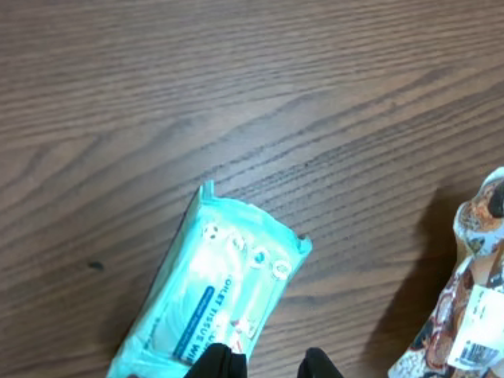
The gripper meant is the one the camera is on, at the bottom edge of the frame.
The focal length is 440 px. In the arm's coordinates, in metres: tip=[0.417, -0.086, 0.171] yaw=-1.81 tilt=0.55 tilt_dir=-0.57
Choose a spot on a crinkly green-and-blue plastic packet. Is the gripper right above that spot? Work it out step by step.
Crinkly green-and-blue plastic packet: at (235, 254)
Going straight down, the gripper lands at: (209, 290)
Offset right in the image ~ 0.014 m
Offset up in the image ~ 0.020 m
Image right, in the arm's axes = (cos(yaw), sin(yaw)) = (cos(-1.81), sin(-1.81)) = (-0.237, -0.972)
Image up, in the arm's axes = (-sin(yaw), cos(yaw)) = (0.972, -0.237)
Move = offset right * image right + offset up * image up = 0.014 * (-0.237, -0.972) + 0.020 * (0.972, -0.237) = (0.016, -0.018) m
New position = tip + move = (0.417, -0.086) + (0.016, -0.018) = (0.433, -0.104) m
Distance to move = sqrt(0.016**2 + (-0.018)**2) = 0.024 m
Lined up (within 0.02 m)? 0.024 >= 0.02, so no
